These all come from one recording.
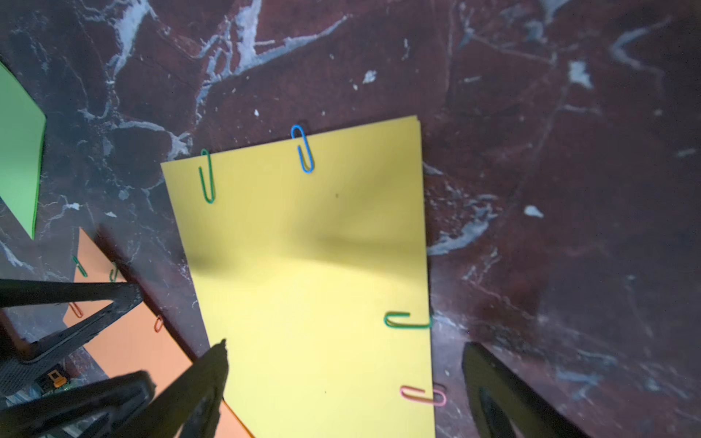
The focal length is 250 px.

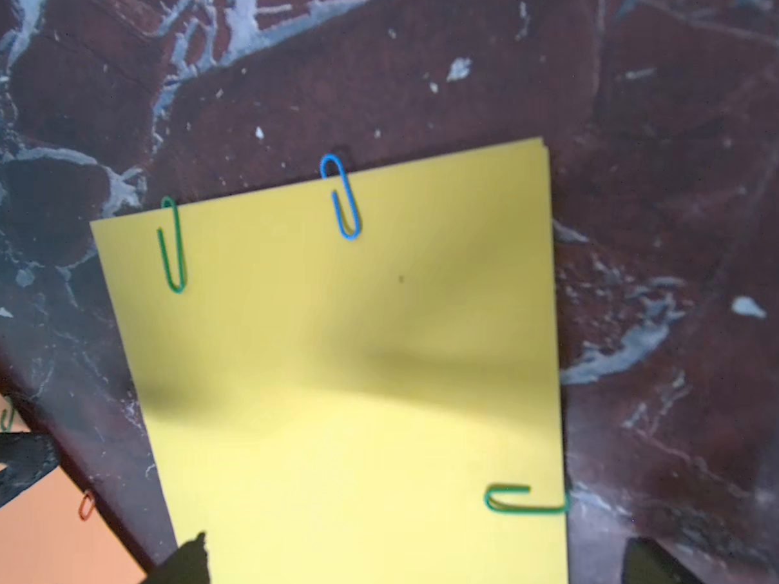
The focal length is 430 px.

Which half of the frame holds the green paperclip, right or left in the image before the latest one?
Left.
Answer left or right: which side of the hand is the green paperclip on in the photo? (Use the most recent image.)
Left.
